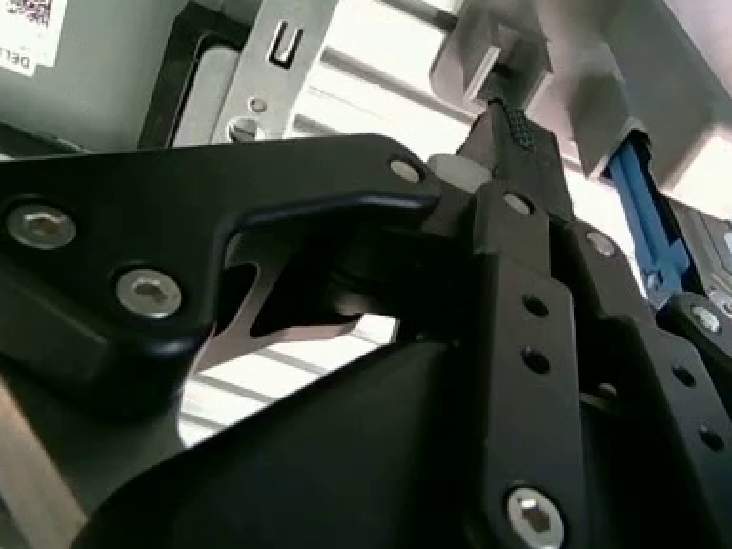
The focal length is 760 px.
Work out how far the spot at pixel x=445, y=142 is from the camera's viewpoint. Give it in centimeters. Approx. 37.9 cm
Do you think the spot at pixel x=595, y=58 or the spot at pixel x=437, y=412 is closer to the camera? The spot at pixel x=437, y=412
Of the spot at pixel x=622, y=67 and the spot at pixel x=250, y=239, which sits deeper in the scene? The spot at pixel x=622, y=67
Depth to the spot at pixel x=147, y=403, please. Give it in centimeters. Approx. 7.8 cm
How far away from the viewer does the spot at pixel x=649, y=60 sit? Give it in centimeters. Approx. 27.5 cm
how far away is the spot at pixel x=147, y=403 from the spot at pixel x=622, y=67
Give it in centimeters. Approx. 27.5 cm
